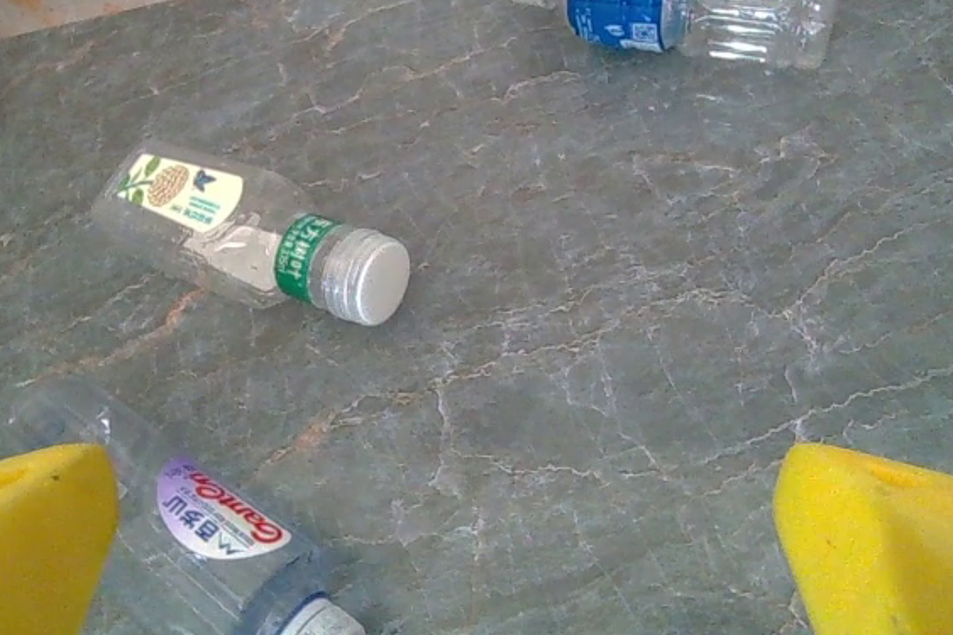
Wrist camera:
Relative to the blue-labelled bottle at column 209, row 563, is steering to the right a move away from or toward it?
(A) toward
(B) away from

B

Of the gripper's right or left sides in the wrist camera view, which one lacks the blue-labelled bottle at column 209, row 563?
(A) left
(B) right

B

